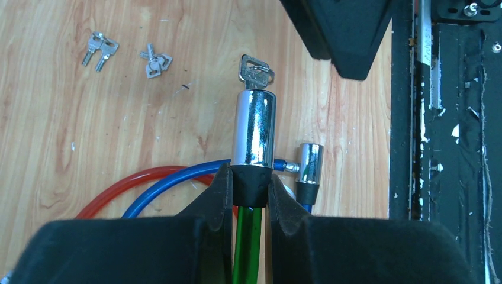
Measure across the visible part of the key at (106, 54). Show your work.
Physical size: about 4.0 cm
Edge pixels: (100, 70), (112, 39)
Apparent size = sqrt((112 - 100)^2 + (70 - 39)^2) = 33 px
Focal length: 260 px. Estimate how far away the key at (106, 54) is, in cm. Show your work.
Depth = focal length * physical size / apparent size = 260 * 4.0 / 33 = 31.5 cm
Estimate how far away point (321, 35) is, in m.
0.103
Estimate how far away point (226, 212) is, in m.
0.086
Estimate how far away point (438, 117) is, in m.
0.277
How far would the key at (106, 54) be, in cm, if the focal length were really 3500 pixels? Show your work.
Depth = focal length * physical size / apparent size = 3500 * 4.0 / 33 = 424.2 cm
